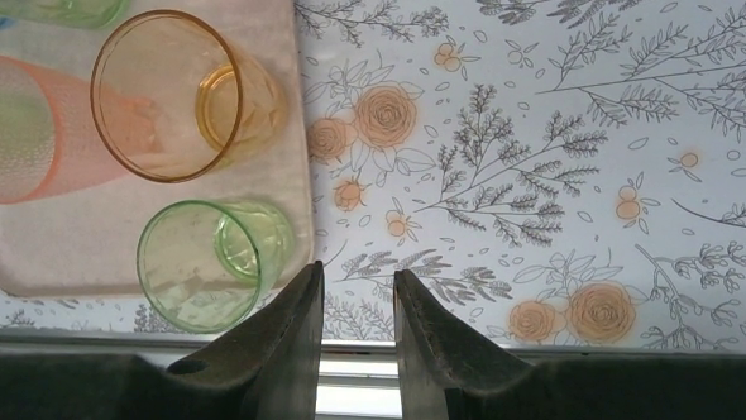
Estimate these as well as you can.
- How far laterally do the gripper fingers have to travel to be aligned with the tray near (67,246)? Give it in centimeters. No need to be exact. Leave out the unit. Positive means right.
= -22
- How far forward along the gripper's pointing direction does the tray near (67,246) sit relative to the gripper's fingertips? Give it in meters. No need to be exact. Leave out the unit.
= 0.14
